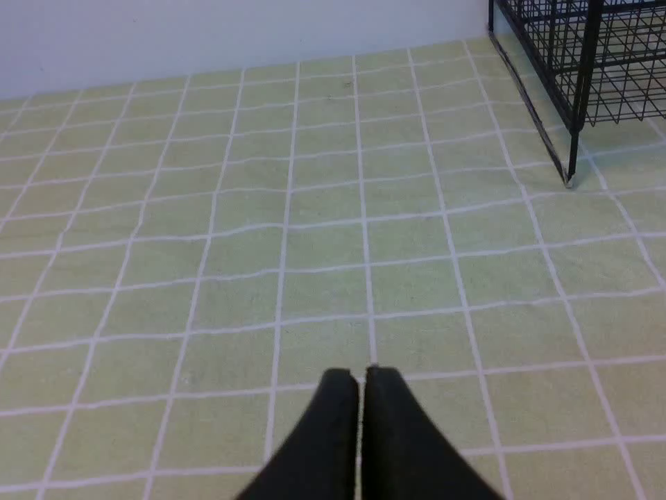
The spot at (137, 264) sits 46 cm from the camera.
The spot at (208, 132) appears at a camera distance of 60 cm.
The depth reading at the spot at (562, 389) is 33 cm.
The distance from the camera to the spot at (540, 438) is 31 cm.
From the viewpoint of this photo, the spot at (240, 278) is 43 cm away.
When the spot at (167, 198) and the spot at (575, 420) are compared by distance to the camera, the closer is the spot at (575, 420).
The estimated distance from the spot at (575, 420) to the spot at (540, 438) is 2 cm.
